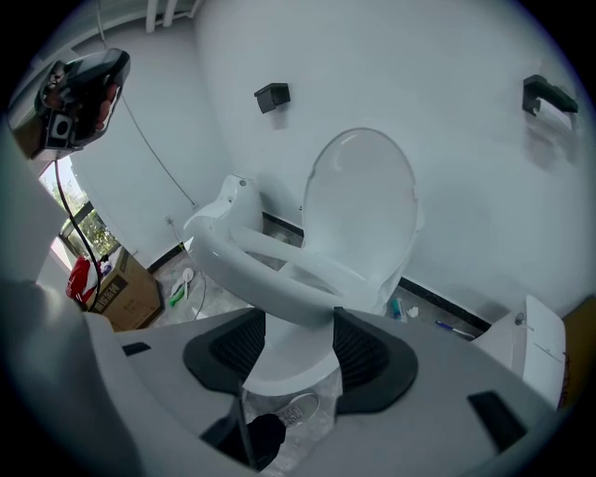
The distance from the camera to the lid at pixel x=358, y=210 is 14 inches.
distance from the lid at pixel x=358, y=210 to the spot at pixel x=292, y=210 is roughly 32 inches
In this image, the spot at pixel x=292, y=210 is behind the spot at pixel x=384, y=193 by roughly 33 inches.
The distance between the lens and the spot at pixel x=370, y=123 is 16 inches.
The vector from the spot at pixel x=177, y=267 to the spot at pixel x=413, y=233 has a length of 71 inches.
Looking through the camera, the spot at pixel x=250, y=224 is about 42 inches away.
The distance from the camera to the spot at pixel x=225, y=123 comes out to 40 inches.
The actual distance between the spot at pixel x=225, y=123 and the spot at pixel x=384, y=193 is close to 59 inches.
